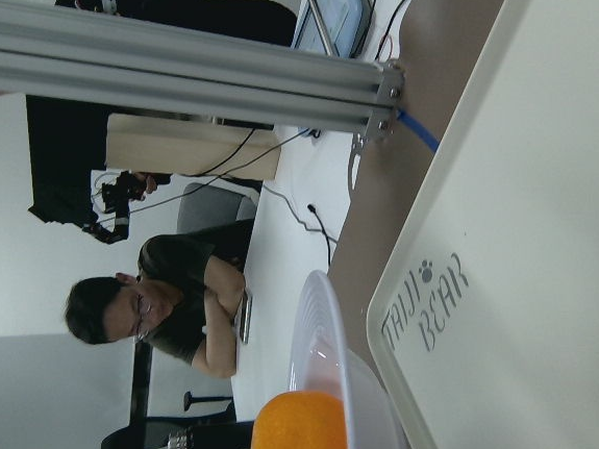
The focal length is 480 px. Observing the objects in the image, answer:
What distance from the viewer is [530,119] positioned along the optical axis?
30.7cm

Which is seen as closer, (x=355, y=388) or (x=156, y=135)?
(x=355, y=388)

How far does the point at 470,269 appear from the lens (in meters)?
0.355

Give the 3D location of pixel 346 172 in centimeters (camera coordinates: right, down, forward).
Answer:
(8.3, -9.2, 84.4)

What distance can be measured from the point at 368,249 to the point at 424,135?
0.145 metres

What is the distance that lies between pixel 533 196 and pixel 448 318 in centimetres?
12.3

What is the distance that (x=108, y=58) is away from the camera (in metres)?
0.382

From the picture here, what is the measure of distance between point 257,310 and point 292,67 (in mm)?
1127

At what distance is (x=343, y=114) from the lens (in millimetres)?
457

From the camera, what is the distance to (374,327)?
0.487 meters

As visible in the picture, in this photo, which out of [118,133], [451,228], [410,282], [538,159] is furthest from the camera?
[118,133]

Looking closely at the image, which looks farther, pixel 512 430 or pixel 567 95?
pixel 512 430

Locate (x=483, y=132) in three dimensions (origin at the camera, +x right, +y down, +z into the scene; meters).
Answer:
(0.135, -0.067, 0.348)

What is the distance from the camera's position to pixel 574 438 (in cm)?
26.4

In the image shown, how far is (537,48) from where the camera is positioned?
0.305 m

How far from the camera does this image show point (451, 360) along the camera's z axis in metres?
0.369

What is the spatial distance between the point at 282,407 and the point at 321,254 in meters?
0.702

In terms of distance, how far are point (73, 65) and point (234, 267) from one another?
4.608 feet

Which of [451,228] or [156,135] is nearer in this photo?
[451,228]

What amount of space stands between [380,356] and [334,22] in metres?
0.599

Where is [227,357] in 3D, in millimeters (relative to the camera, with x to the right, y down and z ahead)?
(-239, 445, 1607)

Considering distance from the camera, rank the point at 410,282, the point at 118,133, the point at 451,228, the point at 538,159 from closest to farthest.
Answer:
1. the point at 538,159
2. the point at 451,228
3. the point at 410,282
4. the point at 118,133

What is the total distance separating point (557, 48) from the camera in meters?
0.289
